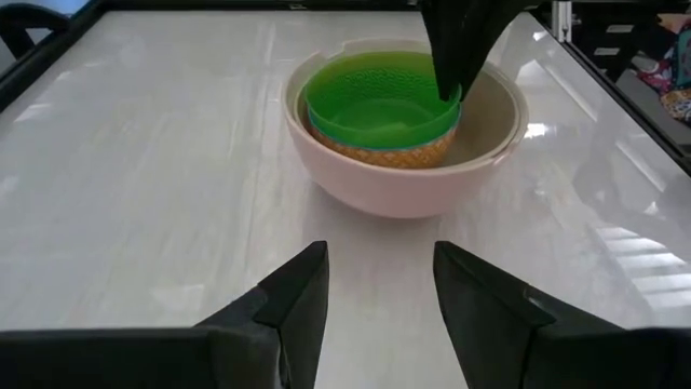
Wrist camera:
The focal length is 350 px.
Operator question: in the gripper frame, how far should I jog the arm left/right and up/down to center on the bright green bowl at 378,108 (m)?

right: 0.016 meters and up: 0.023 meters

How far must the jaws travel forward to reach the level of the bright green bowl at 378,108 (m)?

0.225 meters

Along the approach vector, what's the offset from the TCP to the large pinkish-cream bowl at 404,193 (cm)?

12.8 centimeters

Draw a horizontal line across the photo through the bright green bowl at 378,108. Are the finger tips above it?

no

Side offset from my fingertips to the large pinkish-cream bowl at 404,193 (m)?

right: 0.027 meters

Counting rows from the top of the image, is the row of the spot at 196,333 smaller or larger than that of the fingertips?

larger

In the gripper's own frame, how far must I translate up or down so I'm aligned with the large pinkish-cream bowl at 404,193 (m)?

down: 0.023 meters

